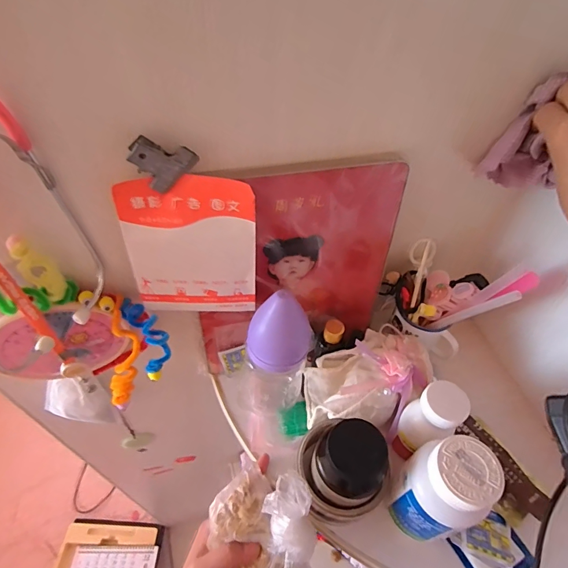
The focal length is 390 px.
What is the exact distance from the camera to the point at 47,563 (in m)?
1.240

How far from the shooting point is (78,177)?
0.937 ft

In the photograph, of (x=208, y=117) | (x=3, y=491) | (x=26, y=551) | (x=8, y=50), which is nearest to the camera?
(x=8, y=50)

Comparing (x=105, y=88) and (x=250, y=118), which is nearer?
(x=105, y=88)

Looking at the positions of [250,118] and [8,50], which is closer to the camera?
[8,50]

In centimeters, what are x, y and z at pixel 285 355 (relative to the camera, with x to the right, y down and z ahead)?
(0.1, 6.5, 35.3)

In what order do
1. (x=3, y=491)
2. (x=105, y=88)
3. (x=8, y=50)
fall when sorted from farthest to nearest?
1. (x=3, y=491)
2. (x=105, y=88)
3. (x=8, y=50)

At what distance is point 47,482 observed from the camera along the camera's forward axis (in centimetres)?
140.7

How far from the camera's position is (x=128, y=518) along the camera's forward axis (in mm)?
1307

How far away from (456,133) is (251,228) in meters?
0.199

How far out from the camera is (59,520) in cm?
128.5

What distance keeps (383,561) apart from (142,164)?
0.407 metres

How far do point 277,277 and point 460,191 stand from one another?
0.690 feet

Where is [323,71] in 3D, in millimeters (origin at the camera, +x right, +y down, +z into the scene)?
(27, -148, 275)

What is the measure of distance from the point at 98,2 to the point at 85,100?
56 millimetres

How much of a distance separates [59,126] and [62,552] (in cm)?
141.8

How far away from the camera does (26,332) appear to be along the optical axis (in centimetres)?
35.3

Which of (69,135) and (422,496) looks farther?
(422,496)

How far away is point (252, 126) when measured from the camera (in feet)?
0.965

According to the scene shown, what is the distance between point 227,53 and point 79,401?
1.308 feet

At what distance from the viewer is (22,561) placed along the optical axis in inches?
49.33

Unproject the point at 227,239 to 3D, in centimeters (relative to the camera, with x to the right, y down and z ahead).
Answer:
(-4.6, -3.6, 32.0)

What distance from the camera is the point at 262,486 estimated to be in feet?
1.141
